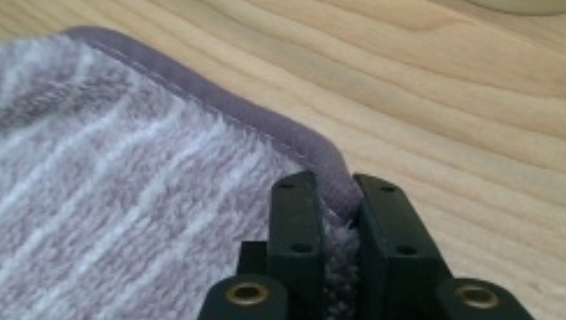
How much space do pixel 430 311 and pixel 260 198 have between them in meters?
0.046

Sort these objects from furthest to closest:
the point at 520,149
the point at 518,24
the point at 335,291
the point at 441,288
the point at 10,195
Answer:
the point at 518,24 > the point at 520,149 > the point at 10,195 > the point at 335,291 > the point at 441,288

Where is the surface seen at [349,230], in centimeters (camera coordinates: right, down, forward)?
(1.3, 1.3, 9.5)

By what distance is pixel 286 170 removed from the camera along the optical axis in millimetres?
110

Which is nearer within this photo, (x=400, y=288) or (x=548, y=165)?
(x=400, y=288)

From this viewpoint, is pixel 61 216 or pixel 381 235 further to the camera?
pixel 61 216

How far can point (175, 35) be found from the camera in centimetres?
16.5

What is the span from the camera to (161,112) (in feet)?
0.418

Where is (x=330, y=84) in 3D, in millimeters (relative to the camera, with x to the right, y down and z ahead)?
(14, -22, 149)

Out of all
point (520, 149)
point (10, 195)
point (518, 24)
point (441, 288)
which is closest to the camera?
point (441, 288)

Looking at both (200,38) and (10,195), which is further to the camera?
(200,38)

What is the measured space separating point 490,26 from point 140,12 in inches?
4.46

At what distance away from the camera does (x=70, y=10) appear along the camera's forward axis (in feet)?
0.577

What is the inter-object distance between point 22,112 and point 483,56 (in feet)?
0.420

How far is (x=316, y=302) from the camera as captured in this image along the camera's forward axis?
73 mm

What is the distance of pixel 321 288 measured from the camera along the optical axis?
72mm

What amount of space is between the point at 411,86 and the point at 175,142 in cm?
7.0

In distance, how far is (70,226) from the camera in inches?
4.11

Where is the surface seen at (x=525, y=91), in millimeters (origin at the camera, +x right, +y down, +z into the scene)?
(69, -19, 143)

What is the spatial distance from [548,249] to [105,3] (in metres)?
0.156

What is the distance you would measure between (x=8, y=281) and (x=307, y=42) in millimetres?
106

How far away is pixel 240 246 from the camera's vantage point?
0.091 metres

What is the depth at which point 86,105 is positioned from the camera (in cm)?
13.0
